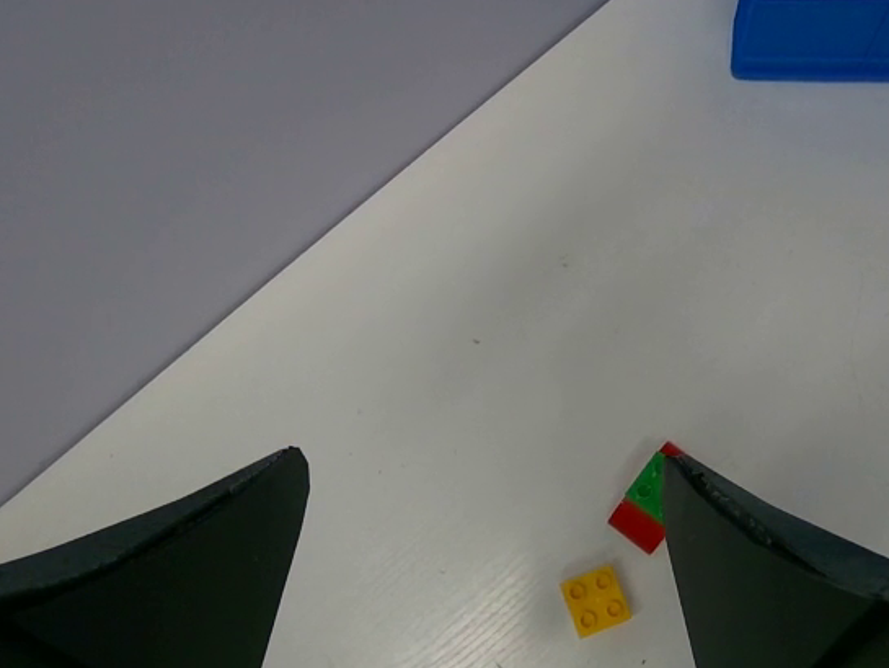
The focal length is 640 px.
<question>Would the blue bin located at (x=822, y=36) get closer to the centre if the camera's view shifted right? Format: JSON</question>
<answer>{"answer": "yes"}</answer>
<question>Measuring in pixels up from the bottom edge of the photo, is the green brick located at (x=645, y=494) at a greater height than the yellow lego located at (x=594, y=596)? Format: JSON</question>
<answer>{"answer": "yes"}</answer>
<question>If your eyes travel down the frame, which of the yellow lego located at (x=594, y=596) or the green brick located at (x=645, y=494) is the final one they meet? Format: JSON</question>
<answer>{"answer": "the yellow lego"}</answer>
<question>Panning which way, right or left, would bring the green brick located at (x=645, y=494) through the centre of the view before it exits? Format: JSON</question>
<answer>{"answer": "right"}</answer>
